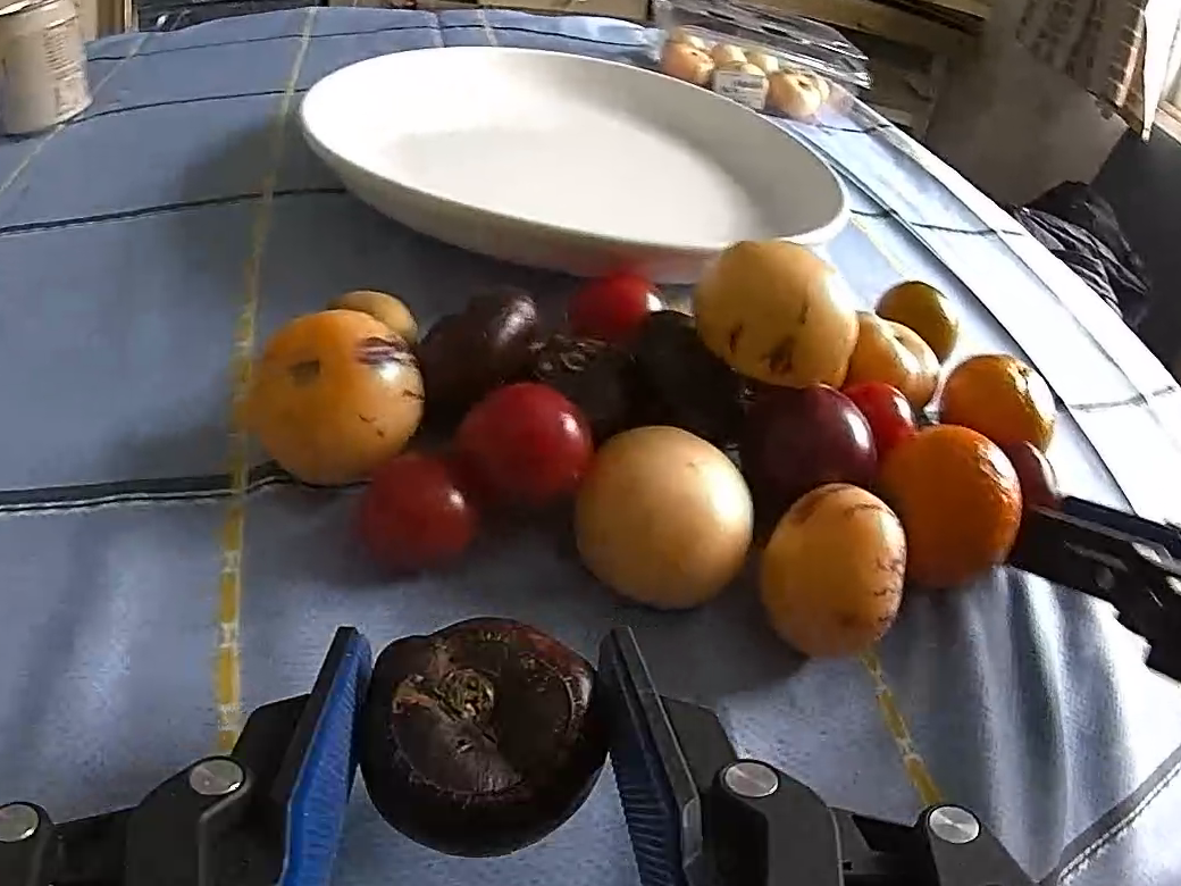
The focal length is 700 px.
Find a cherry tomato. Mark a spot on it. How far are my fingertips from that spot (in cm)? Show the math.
Where the fingertips would meet: at (485, 651), depth ≈ 13.1 cm
Cherry tomato: at (524, 436), depth ≈ 15.8 cm
Ahead = object depth - fingertip depth = 15.8 - 13.1 = 2.7 cm
Right of the fingertips ≈ 0.9 cm
Down from the fingertips ≈ -4.2 cm
Total distance = √(ahead² + right² + down²) = √(2.7² + 0.9² + (-4.2)²) = 5.1 cm
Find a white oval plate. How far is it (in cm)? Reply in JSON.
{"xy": [549, 159], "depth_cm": 32.4}
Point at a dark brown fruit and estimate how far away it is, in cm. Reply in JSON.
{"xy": [479, 728], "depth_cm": 10.1}
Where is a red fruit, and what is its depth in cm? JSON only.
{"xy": [605, 308], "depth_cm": 21.1}
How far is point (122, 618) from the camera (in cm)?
14.9
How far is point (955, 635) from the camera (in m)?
0.17
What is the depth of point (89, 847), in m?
0.07
